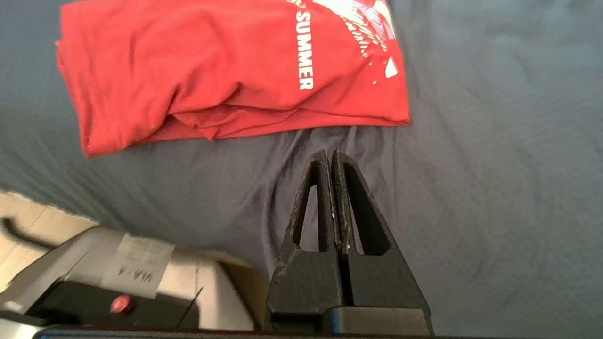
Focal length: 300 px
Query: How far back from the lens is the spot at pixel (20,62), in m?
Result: It's roughly 0.322 meters from the lens.
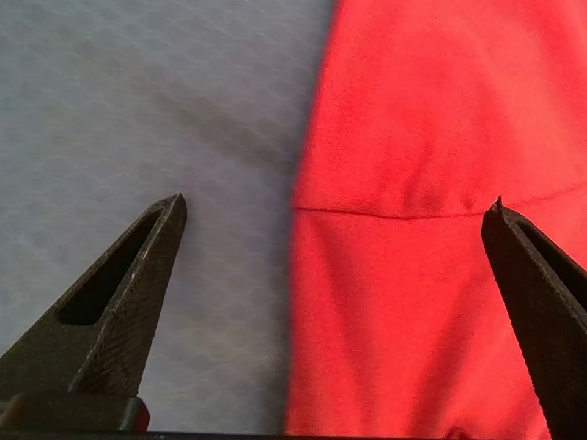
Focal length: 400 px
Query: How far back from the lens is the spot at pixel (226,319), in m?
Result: It's roughly 0.137 meters from the lens.
